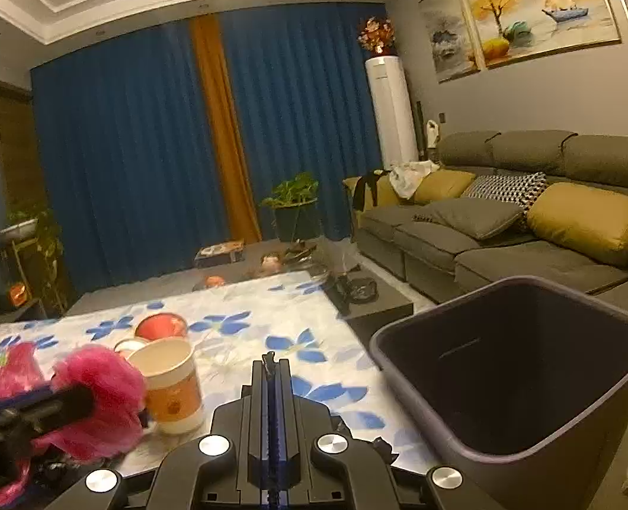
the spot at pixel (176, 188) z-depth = 314.0cm
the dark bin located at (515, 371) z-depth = 40.4cm
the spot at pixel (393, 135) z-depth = 319.2cm
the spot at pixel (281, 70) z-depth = 312.6cm
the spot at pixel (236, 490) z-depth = 6.5cm
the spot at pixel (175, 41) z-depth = 283.0cm
